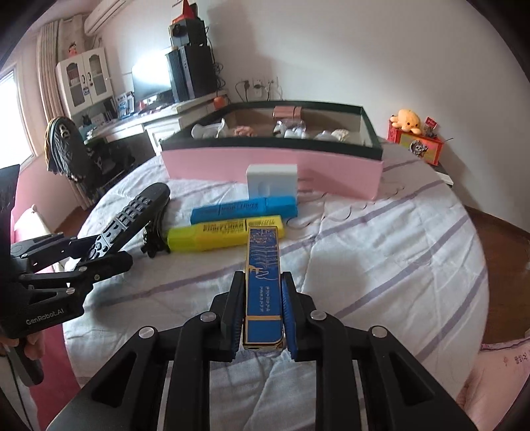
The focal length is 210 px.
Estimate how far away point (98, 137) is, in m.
1.193
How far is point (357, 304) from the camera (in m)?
0.115
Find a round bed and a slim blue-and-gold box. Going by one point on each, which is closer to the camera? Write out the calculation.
Round bed: pixel (380, 251), depth ≈ 14.2 cm
Slim blue-and-gold box: pixel (263, 282), depth ≈ 10.2 cm
Depths: 10.2 < 14.2
Closer: slim blue-and-gold box
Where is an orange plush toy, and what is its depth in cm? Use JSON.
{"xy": [409, 120], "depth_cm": 75.8}
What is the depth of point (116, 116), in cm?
158.4
